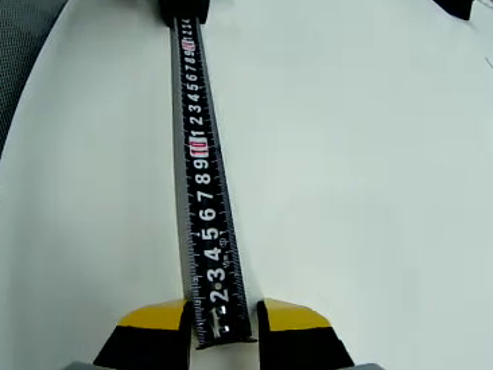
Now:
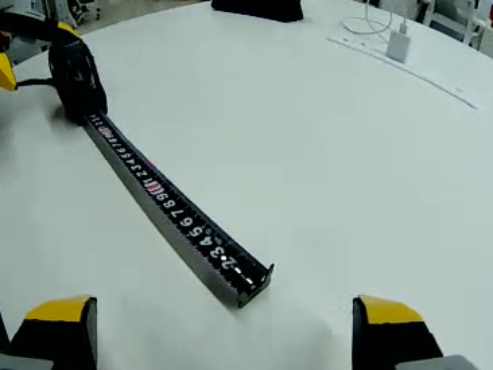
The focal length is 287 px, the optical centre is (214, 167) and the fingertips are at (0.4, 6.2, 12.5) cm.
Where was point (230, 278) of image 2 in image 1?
[207, 316]
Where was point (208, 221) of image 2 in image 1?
[229, 229]
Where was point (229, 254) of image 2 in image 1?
[226, 286]
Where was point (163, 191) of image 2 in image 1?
[206, 157]
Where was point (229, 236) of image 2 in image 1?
[239, 265]
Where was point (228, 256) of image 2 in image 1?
[224, 287]
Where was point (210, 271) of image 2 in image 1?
[193, 294]
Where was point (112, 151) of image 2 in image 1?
[180, 75]
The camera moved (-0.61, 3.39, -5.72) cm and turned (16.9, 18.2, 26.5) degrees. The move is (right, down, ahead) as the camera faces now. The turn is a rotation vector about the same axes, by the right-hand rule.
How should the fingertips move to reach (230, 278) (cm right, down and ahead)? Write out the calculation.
In image 1: (207, 316)
Lens distortion: large, but it has little effect on this depth
With the camera's turn undone = (207, 316) rotated by (-16.9, -18.2, -26.5) degrees = (213, 456)
Shift in y = 456 - 278 = 178 px
Pixels from centre = 456 - 167 = 289 px
Depth = (focal length * move down - pixels from centre * move ahead) / shift = (287 * 3.39 - 289 * (-5.72)) / 178 = (972.93 - (-1653.08)) / 178 = 2626.01 / 178 = 14.8 cm
Right of the camera: about 0.8 cm
Down from the camera: about 6.0 cm
From the fingertips = (right, down, depth) - fingertips = (0.8, 6.0, 14.8) - (0.4, 6.2, 12.5) = (0.4, -0.2, 2.3) cm
Between the fingers? no
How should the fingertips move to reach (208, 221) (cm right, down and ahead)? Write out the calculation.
In image 1: (229, 229)
Lens distortion: small
With the camera's turn undone = (229, 229) rotated by (-16.9, -18.2, -26.5) degrees = (187, 333)
Shift in y = 333 - 221 = 112 px
Pixels from centre = 333 - 167 = 166 px
Depth = (focal length * move down - pixels from centre * move ahead) / shift = (287 * 3.39 - 166 * (-5.72)) / 112 = (972.93 - (-949.52)) / 112 = 1922.45 / 112 = 17.2 cm
Right of the camera = (x - centre x) * depth / focal length = (208 - 214) * 17.2 / 287 = -0.4 cm
Down from the camera = (y - centre y) * depth / focal length = (221 - 167) * 17.2 / 287 = 3.2 cm
From the fingertips = (right, down, depth) - fingertips = (-0.4, 3.2, 17.2) - (0.4, 6.2, 12.5) = (-0.8, -3.0, 4.7) cm
Between the fingers? no
